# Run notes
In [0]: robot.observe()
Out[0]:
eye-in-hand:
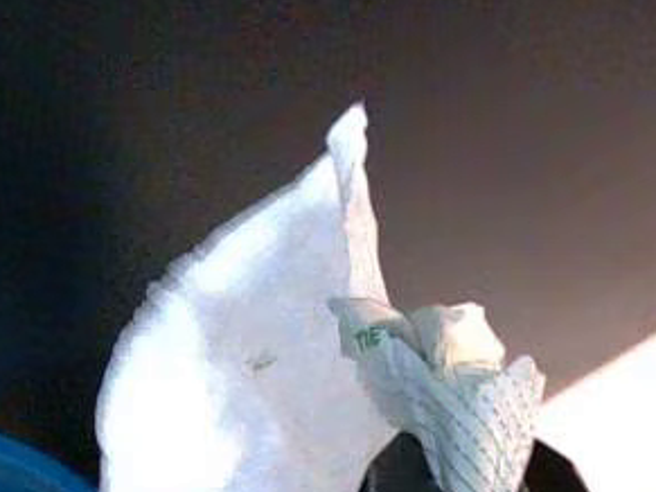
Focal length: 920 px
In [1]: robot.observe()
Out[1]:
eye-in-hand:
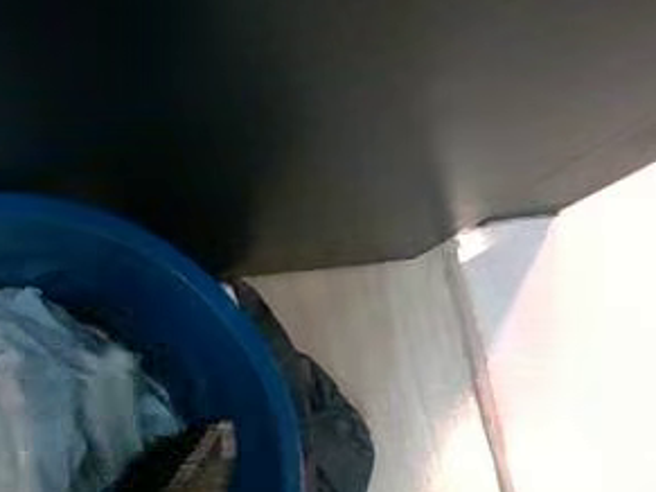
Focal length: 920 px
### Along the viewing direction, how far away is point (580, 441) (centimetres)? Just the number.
87.9

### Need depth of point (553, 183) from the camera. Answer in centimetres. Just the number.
74.6

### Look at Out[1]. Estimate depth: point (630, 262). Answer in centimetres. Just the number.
97.2

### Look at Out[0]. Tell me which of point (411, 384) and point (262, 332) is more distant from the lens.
point (262, 332)

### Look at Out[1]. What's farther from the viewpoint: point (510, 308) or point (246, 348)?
point (510, 308)

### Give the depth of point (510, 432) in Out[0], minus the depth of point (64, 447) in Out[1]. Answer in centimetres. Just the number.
-50.2

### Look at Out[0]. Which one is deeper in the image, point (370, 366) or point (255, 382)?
point (255, 382)

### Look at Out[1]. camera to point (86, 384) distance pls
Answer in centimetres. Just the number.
59.4

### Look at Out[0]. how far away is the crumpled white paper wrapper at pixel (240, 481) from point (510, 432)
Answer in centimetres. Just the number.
6.6

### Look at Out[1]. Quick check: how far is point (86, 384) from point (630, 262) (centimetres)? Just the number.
61.6

